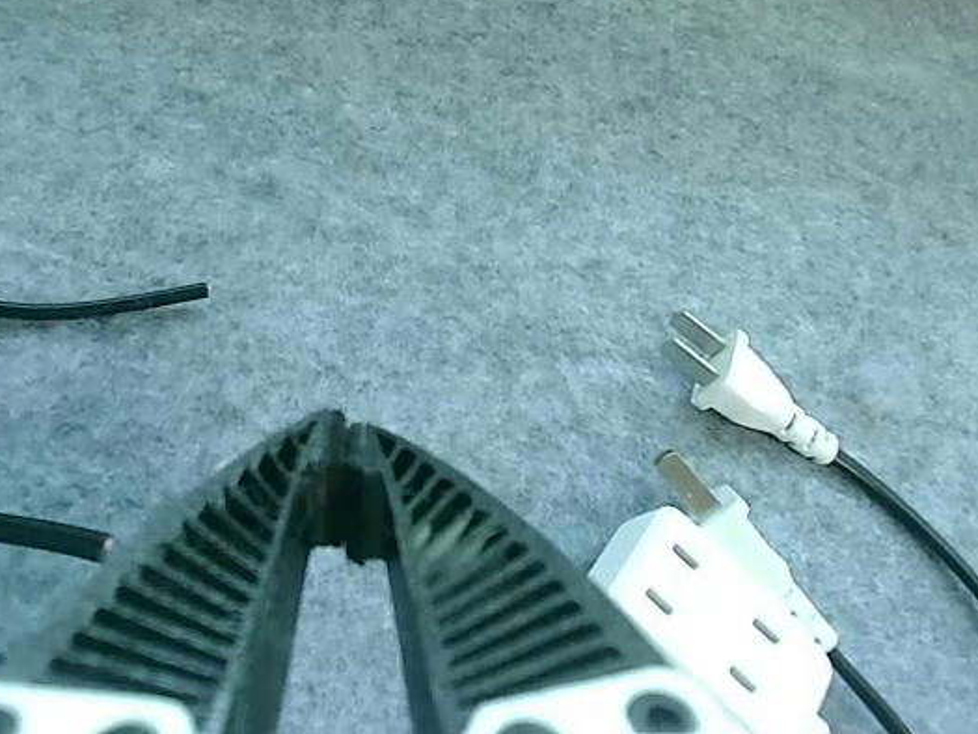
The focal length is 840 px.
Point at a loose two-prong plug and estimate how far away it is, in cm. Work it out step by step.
Position in the image: (740, 380)
Endpoints: (673, 317), (790, 448)
Size in pixels = √((790 − 673)² + (448 − 317)²) = 176 px
Real size ≈ 4.6 cm
Distance = focal length × real size ÷ size in pixels = 840 × 4.6 ÷ 176 = 22.0 cm
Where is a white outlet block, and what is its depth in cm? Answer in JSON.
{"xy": [716, 595], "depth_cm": 18.1}
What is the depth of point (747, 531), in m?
0.194
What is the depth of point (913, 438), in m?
0.242
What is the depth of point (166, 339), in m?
0.199
